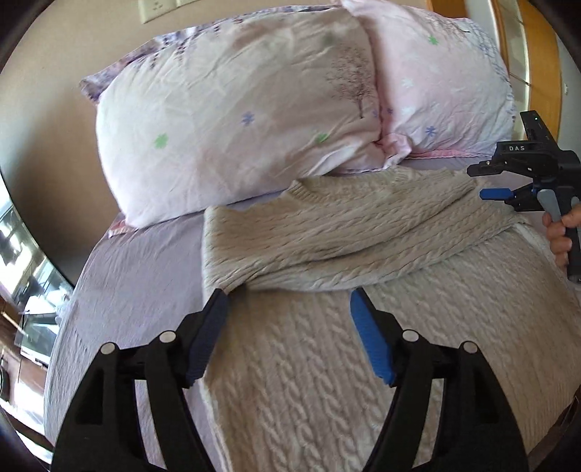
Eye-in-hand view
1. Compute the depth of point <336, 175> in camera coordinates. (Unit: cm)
37.2 centimetres.
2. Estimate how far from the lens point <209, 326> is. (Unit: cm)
8.8 centimetres.
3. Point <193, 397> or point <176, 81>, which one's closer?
Point <193, 397>.
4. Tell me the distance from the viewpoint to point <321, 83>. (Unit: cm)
27.7 centimetres.
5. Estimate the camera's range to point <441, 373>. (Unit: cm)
5.8 centimetres.
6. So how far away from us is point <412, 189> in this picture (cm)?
30.5 centimetres.
